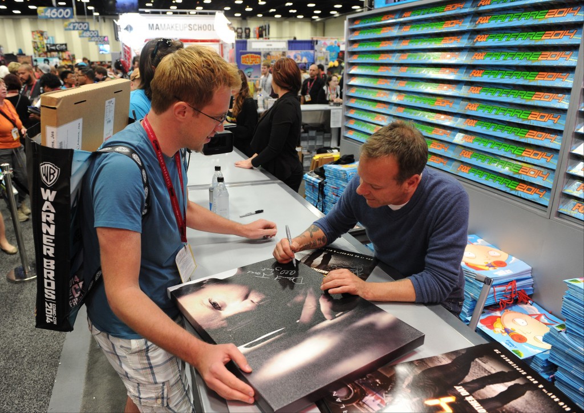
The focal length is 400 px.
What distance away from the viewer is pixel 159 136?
3.95 feet

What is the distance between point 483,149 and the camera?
2.82 metres

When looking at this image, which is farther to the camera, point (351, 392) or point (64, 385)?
point (64, 385)

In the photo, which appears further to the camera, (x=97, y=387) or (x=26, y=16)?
(x=26, y=16)

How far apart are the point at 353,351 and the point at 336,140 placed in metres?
5.89

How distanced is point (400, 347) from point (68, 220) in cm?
94

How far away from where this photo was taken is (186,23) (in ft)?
21.9

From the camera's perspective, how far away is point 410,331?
1.09 metres

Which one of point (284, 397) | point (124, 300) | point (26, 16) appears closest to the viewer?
point (284, 397)

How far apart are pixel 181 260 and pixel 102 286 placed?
0.25 metres

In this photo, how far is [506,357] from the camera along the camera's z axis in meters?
1.03

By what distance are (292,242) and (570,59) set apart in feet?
6.22

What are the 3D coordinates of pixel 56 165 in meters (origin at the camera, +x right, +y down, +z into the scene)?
(-0.61, -0.11, 1.05)

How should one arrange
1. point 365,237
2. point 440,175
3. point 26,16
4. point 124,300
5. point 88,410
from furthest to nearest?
1. point 26,16
2. point 365,237
3. point 88,410
4. point 440,175
5. point 124,300

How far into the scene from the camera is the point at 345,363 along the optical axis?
957 millimetres

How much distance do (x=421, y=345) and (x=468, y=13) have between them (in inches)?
105

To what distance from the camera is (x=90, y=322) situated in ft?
4.49

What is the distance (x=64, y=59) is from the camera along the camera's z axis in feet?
64.0

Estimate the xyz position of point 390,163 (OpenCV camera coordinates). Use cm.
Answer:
(34, -15, 141)

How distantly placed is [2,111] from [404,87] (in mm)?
4329

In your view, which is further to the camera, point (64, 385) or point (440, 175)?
point (64, 385)

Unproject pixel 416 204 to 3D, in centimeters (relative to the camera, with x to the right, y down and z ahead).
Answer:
(48, -1, 155)

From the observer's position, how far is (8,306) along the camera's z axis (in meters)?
3.24
